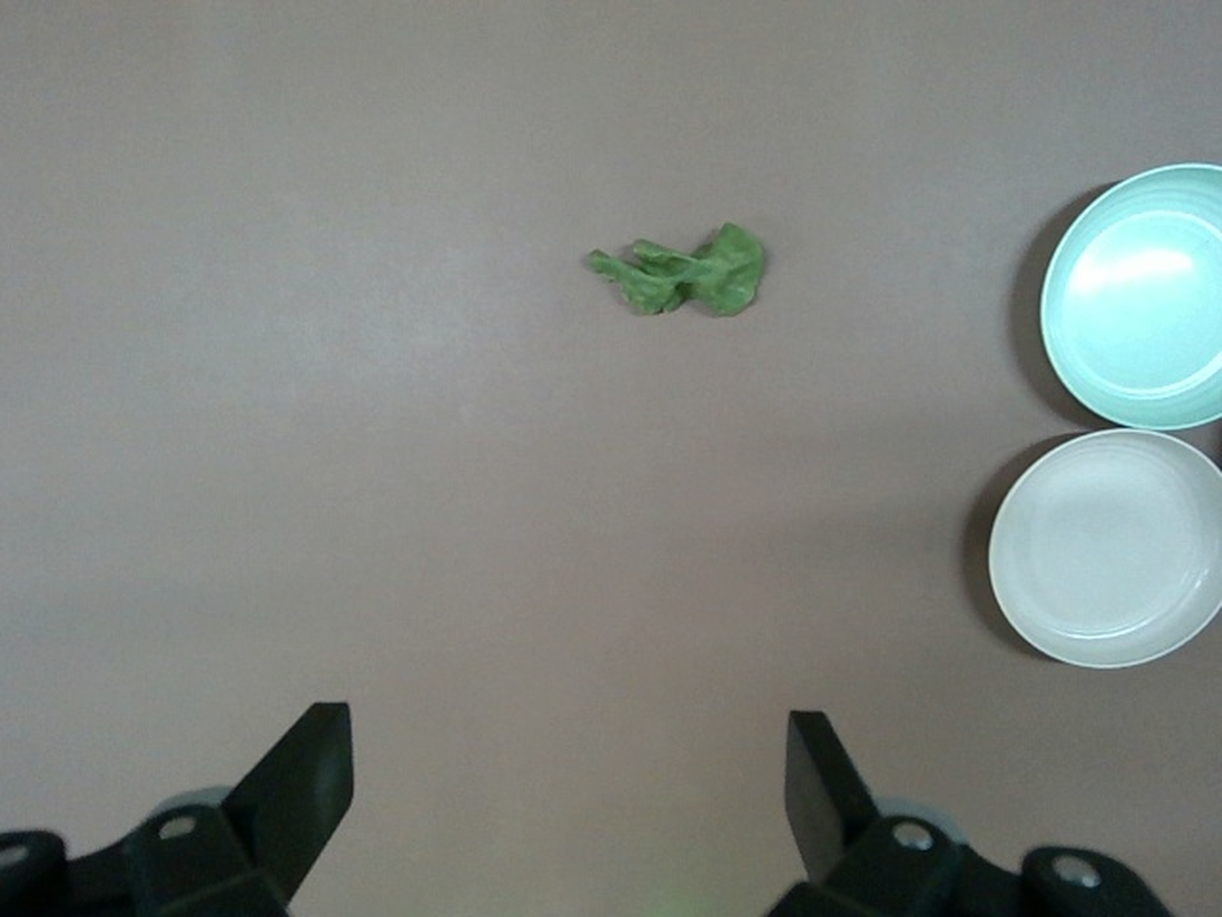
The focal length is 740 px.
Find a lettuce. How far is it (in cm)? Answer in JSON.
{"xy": [686, 274], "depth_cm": 56.3}
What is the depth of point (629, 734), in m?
0.65
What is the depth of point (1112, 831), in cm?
65.0
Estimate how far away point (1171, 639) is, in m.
0.60
